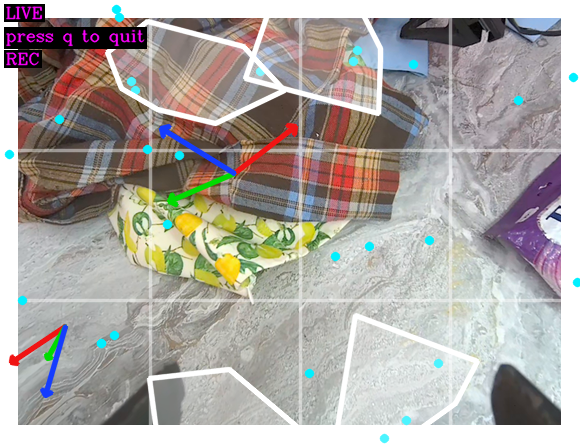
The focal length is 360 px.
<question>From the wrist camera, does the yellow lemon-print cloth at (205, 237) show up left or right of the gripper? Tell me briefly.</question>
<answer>From the hand's current position, the yellow lemon-print cloth at (205, 237) is to the left.</answer>
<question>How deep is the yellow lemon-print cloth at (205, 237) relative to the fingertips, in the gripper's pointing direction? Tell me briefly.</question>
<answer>The approach-axis offset between the TCP and the yellow lemon-print cloth at (205, 237) is 0.166 metres.</answer>
